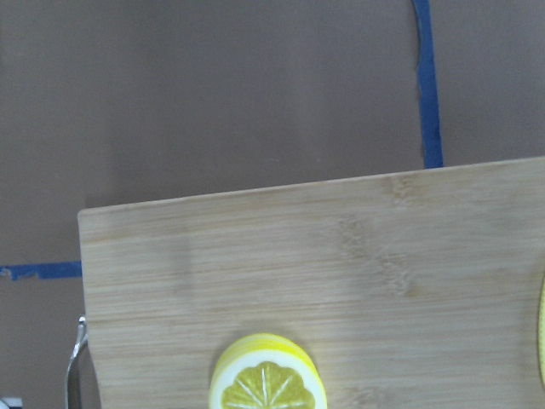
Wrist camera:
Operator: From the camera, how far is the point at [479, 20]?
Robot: 0.221 m.
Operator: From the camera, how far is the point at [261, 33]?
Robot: 0.237 m.
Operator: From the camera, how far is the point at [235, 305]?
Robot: 0.225 m.
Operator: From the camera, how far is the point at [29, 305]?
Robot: 0.255 m.
